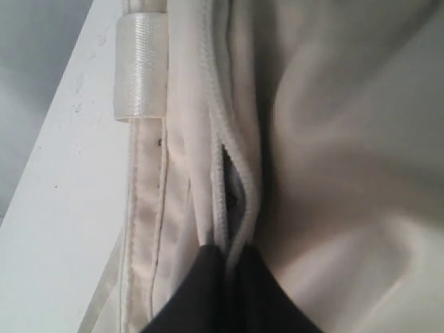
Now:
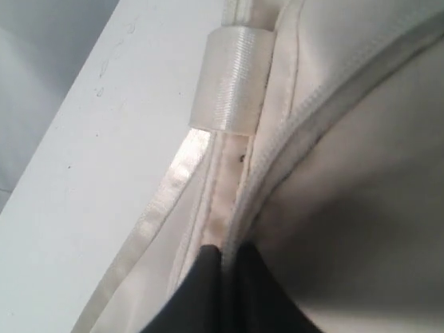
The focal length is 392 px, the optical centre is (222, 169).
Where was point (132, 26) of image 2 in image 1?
[102, 38]
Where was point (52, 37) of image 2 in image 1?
[27, 59]
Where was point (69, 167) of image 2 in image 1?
[55, 185]
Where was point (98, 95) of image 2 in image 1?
[76, 110]
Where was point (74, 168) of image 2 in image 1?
[60, 185]
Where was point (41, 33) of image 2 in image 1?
[15, 56]
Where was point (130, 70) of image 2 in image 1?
[104, 82]
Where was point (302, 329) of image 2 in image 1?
on the gripper
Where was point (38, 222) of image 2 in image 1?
[31, 243]
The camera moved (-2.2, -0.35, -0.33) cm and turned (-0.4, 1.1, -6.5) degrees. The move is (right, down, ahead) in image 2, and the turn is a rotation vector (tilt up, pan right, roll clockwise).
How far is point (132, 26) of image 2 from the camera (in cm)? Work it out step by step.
Same point in image 1: (102, 38)
Lens distortion: small
With the camera's turn undone = (102, 38) rotated by (0.4, -1.1, 6.5) degrees = (109, 21)
Parallax in x = 109 - 132 = -23 px
Pixels from centre = 109 - 222 = -113 px
Depth = (focal length · move right - pixels from centre · move ahead) / parallax = (392 · (-2.2) - (-113) · (-0.33)) / (-23) = (-862.4 - 37.29) / (-23) = -899.69 / (-23) = 39.1 cm
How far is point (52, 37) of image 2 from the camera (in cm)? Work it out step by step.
Same point in image 1: (27, 59)
Lens distortion: small
With the camera's turn undone = (27, 59) rotated by (0.4, -1.1, 6.5) degrees = (31, 33)
Parallax in x = 31 - 52 = -21 px
Pixels from centre = 31 - 222 = -191 px
Depth = (focal length · move right - pixels from centre · move ahead) / parallax = (392 · (-2.2) - (-191) · (-0.33)) / (-21) = (-862.4 - 63.03) / (-21) = -925.43 / (-21) = 44.1 cm
